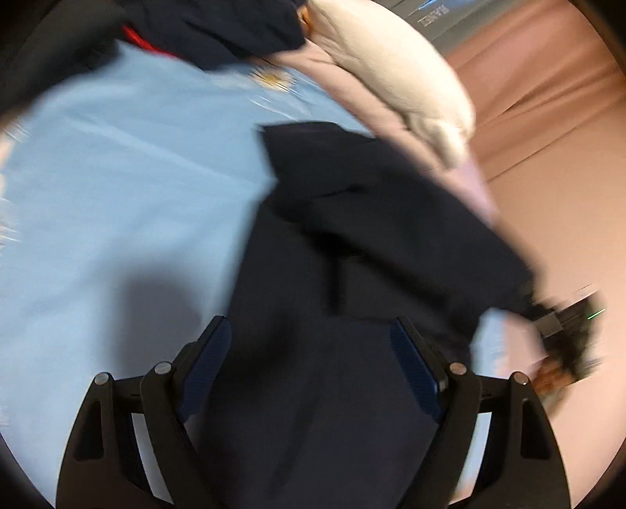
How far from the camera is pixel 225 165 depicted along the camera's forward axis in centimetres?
21.7

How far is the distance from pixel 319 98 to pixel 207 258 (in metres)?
0.376

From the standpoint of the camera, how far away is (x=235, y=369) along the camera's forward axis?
15.5cm

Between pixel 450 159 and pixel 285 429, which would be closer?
pixel 285 429

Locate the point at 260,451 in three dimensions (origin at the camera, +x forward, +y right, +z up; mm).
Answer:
(136, -39, -148)

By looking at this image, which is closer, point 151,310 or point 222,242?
point 151,310

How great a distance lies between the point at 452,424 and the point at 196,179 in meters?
0.236

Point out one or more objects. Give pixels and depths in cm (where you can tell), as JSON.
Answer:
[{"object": "white pillow", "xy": [395, 67], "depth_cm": 32.9}, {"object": "light blue flowered bedsheet", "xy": [129, 164], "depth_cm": 15.3}, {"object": "large dark navy jacket", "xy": [351, 250]}]

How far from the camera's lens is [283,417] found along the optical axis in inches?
6.14

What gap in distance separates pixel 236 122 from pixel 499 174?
1.396 metres

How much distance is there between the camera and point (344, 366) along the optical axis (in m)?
0.200

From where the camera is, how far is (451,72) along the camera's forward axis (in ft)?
1.227

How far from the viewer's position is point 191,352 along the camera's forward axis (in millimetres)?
78

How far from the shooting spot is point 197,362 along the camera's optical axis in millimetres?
75

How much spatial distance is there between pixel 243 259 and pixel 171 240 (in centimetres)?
6.1

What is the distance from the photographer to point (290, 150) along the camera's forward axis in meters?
0.243

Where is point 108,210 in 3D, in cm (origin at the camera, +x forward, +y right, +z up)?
(13.3, -15.6, 3.6)

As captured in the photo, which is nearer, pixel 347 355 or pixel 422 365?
pixel 422 365
